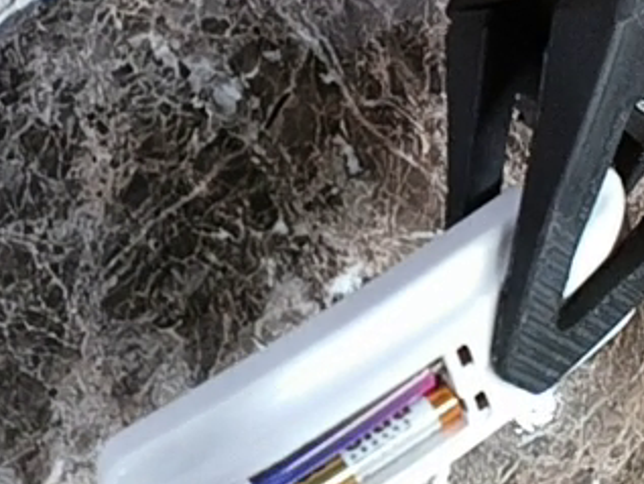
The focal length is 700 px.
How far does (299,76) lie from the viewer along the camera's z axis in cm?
25.8

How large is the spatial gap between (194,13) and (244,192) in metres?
0.072

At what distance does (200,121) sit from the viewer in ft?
0.811

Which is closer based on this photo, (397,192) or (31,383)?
(31,383)

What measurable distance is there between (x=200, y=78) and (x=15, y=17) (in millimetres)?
75

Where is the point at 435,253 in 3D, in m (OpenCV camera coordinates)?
(0.024, 0.002, 0.144)

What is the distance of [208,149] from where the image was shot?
0.809ft

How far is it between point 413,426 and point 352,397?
19mm

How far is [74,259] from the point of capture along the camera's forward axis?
231mm

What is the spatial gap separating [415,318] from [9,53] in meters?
0.184

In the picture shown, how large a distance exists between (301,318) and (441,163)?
0.266 feet

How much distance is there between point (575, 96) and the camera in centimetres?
12.3

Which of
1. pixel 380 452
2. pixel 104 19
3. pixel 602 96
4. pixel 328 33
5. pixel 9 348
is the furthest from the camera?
pixel 328 33

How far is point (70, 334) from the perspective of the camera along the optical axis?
0.747 feet

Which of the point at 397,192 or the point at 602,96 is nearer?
the point at 602,96

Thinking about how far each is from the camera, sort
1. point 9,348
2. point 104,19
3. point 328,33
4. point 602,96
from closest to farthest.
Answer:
point 602,96, point 9,348, point 104,19, point 328,33

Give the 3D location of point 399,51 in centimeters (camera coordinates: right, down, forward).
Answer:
(3.1, -7.5, 27.0)

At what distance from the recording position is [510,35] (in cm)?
15.4

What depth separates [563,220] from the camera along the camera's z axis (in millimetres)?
129

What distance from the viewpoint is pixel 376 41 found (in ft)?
0.879

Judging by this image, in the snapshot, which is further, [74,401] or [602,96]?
[74,401]

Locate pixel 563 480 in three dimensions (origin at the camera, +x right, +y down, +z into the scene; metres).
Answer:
(0.100, 0.099, 0.267)
